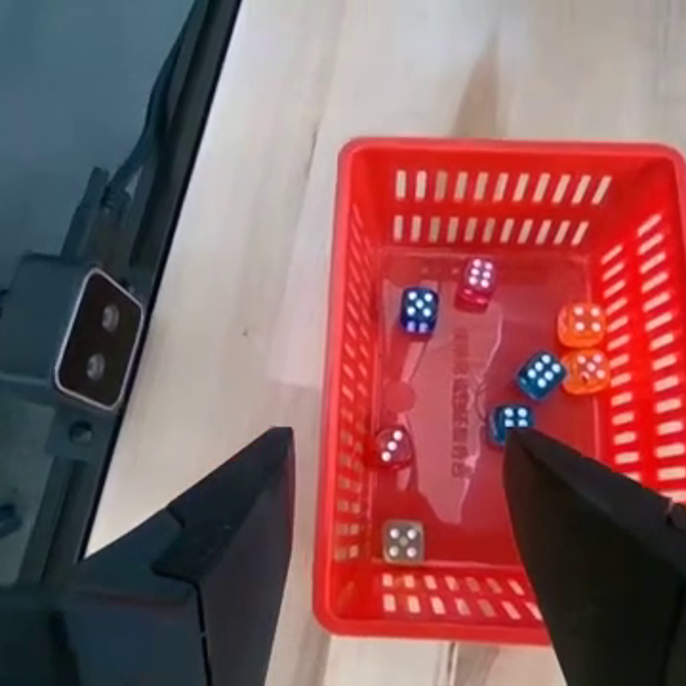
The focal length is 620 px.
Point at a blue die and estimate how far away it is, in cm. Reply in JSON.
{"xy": [542, 374], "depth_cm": 22.5}
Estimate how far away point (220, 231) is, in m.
0.264
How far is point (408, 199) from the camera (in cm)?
22.8
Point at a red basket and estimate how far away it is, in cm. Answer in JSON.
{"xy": [572, 210], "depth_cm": 22.9}
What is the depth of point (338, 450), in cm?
18.3
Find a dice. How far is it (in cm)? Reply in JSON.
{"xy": [420, 298], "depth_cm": 23.4}
